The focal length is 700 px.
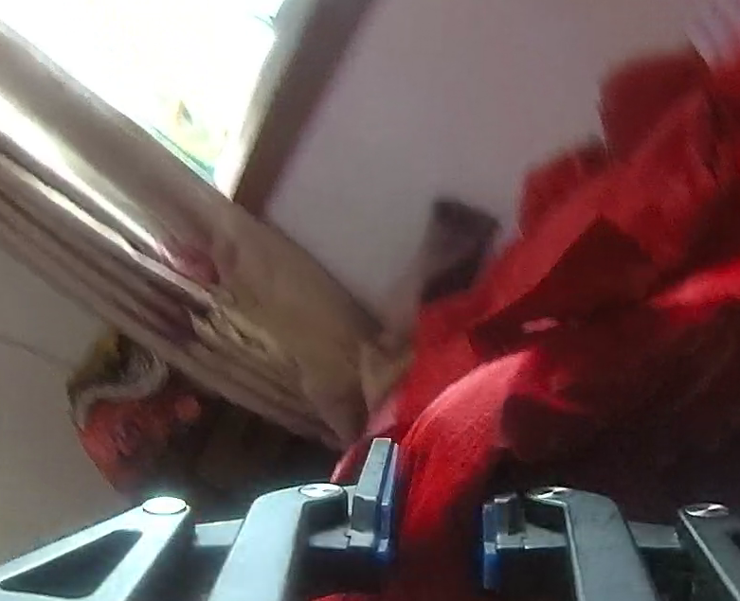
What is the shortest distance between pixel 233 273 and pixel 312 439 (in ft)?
1.304

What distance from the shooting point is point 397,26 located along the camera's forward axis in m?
0.819

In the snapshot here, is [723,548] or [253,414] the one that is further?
[253,414]

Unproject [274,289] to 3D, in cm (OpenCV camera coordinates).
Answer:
(-16.7, -2.0, 124.4)

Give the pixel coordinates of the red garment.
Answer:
[709,226]

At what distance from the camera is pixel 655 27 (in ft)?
2.163

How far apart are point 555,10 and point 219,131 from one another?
71.9cm

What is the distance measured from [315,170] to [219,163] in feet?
0.859

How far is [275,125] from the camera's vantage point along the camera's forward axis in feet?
3.440

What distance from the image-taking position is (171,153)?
1.194 m

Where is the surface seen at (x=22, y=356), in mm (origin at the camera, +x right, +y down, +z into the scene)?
(-951, 152, 1781)

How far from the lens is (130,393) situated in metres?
1.451

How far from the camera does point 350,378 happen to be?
1.231 meters

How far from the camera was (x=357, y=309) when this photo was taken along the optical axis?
128.1 centimetres

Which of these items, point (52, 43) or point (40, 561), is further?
point (52, 43)

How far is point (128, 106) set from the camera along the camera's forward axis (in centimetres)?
125.1

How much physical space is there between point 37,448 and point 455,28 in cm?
155.1
